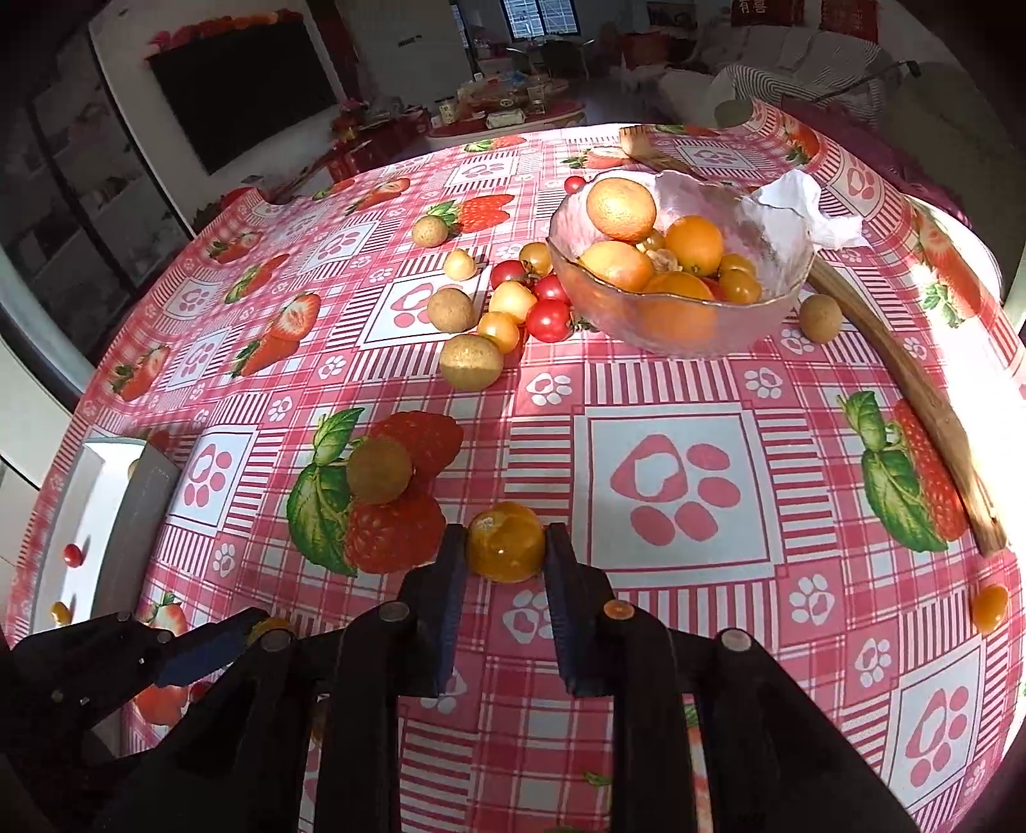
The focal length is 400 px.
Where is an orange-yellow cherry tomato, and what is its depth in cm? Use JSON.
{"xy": [507, 548], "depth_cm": 11.2}
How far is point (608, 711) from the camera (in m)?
0.096
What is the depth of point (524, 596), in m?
0.124
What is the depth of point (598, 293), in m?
0.134
